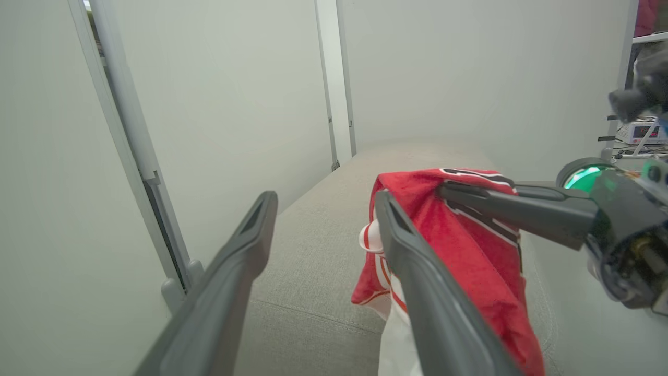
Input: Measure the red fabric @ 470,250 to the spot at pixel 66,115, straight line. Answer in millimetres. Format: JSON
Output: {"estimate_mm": 663}
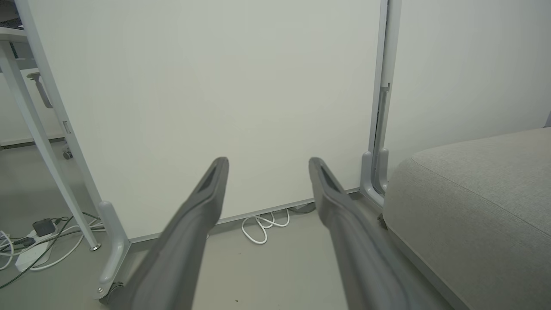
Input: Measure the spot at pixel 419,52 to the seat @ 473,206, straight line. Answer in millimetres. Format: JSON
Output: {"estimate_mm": 601}
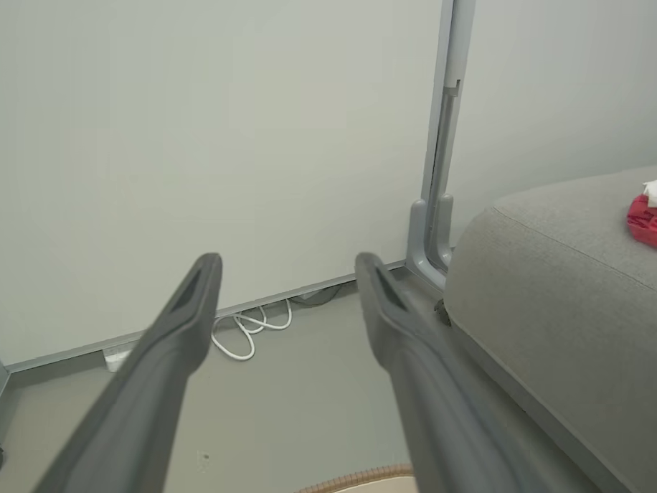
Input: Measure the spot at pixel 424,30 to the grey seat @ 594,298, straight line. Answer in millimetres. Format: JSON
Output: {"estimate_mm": 557}
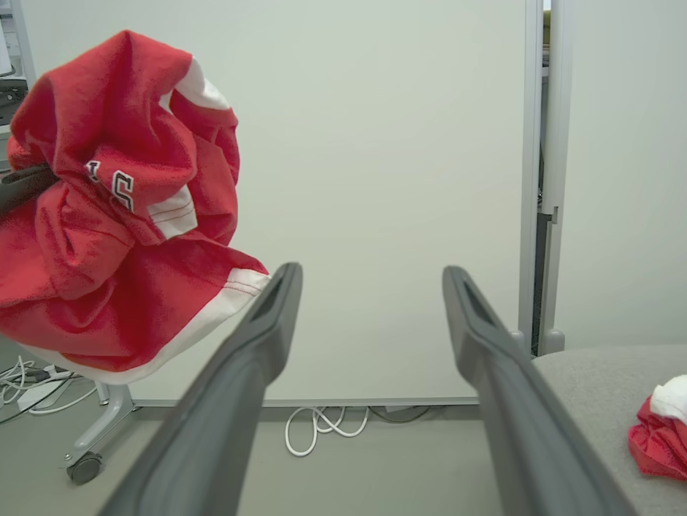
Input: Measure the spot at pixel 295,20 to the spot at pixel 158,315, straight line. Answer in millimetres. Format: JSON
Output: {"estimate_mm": 628}
